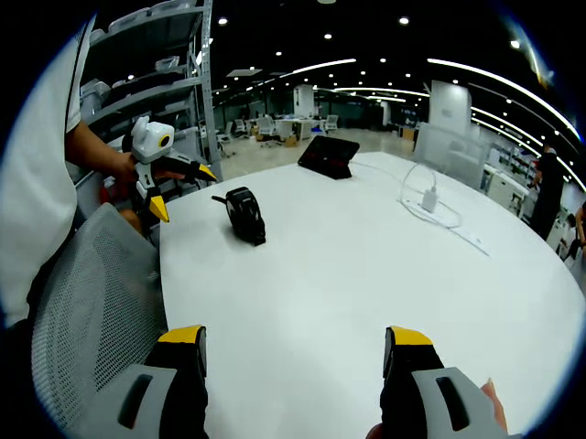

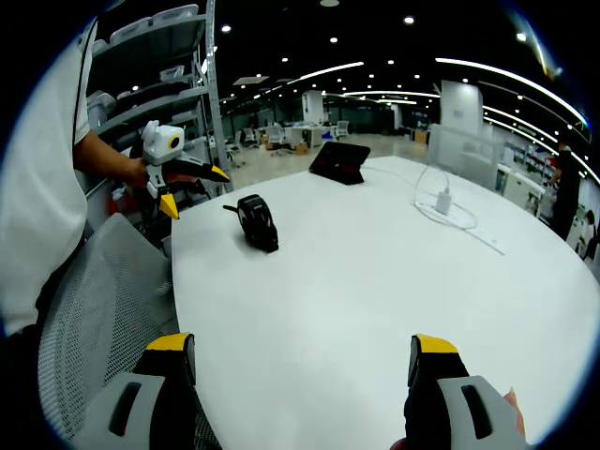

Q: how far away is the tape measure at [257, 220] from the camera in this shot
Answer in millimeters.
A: about 331 mm
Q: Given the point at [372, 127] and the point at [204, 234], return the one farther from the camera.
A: the point at [372, 127]
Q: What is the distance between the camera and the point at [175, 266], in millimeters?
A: about 328 mm
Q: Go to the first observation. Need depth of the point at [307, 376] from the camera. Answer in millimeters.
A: about 160 mm
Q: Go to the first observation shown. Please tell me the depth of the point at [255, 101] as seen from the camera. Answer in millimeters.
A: about 4752 mm
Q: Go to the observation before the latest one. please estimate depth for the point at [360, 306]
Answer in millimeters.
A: about 227 mm
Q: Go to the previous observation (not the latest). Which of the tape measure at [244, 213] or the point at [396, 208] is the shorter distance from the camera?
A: the tape measure at [244, 213]
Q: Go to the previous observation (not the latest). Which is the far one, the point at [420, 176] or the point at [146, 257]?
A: the point at [420, 176]
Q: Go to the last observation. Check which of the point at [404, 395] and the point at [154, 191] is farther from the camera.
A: the point at [154, 191]
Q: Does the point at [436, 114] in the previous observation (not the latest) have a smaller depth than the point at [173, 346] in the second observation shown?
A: nope
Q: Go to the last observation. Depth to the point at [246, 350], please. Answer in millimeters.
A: about 195 mm
